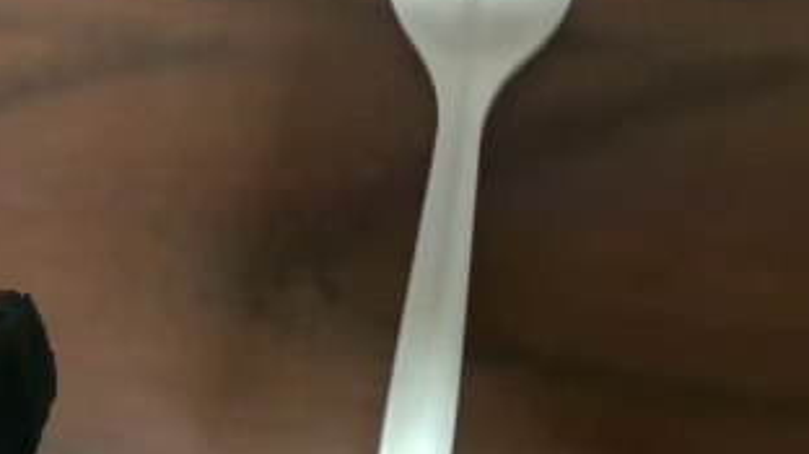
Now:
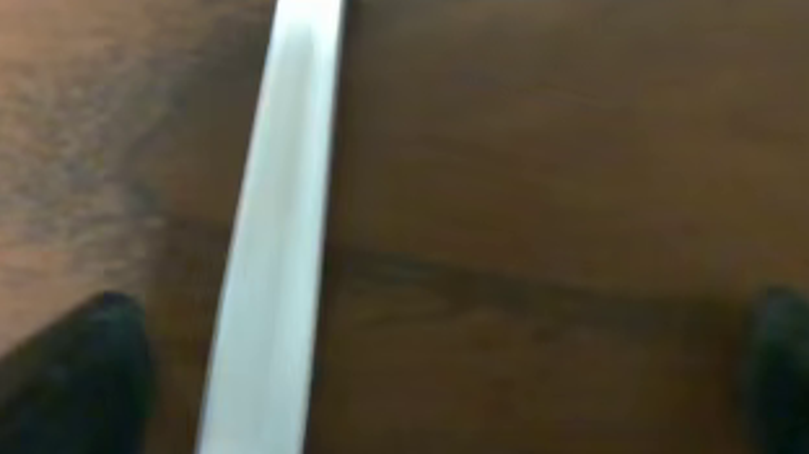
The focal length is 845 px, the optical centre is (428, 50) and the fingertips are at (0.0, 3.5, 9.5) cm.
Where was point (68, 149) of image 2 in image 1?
[273, 256]
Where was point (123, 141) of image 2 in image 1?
[314, 251]
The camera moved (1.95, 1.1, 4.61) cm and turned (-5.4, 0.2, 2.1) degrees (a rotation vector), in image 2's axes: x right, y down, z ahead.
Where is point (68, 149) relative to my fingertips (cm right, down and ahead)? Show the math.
Same point in image 1: (273, 256)
Lens distortion: small
With the camera's turn undone = (273, 256) rotated by (5.4, -0.2, -2.1) degrees = (279, 179)
Shift in x = 279 - 68 = 211 px
Pixels from centre = 279 - 428 = -149 px
Depth = (focal length * move right - pixels from centre * move ahead) / shift = (845 * 1.95 - (-149) * 4.61) / 211 = (1647.75 - (-686.89)) / 211 = 2334.64 / 211 = 11.1 cm
Right of the camera = (x - centre x) * depth / focal length = (68 - 428) * 11.1 / 845 = -4.7 cm
Down from the camera = (y - centre y) * depth / focal length = (149 - 50) * 11.1 / 845 = 1.3 cm
Offset = (right, down, depth) - fingertips = (-4.7, 1.3, 11.1) - (0.0, 3.5, 9.5) = (-4.7, -2.2, 1.6) cm
Would the fingertips close on that exact spot? no
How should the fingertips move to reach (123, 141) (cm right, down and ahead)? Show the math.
Same point in image 1: (314, 251)
Lens distortion: small
With the camera's turn undone = (314, 251) rotated by (5.4, -0.2, -2.1) degrees = (319, 173)
Shift in x = 319 - 123 = 196 px
Pixels from centre = 319 - 428 = -109 px
Depth = (focal length * move right - pixels from centre * move ahead) / shift = (845 * 1.95 - (-109) * 4.61) / 196 = (1647.75 - (-502.49)) / 196 = 2150.24 / 196 = 11.0 cm
Right of the camera = (x - centre x) * depth / focal length = (123 - 428) * 11.0 / 845 = -4.0 cm
Down from the camera = (y - centre y) * depth / focal length = (141 - 50) * 11.0 / 845 = 1.2 cm
Offset = (right, down, depth) - fingertips = (-4.0, 1.2, 11.0) - (0.0, 3.5, 9.5) = (-4.0, -2.3, 1.5) cm
Would the fingertips close on that exact spot? no
